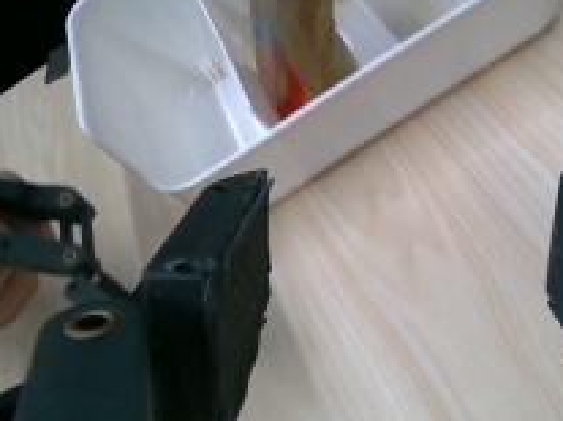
### Locate the bin with one point. Not visible? Then just say 'N/A'.
(444, 36)

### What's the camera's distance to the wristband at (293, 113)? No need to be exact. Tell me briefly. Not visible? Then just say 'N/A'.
N/A

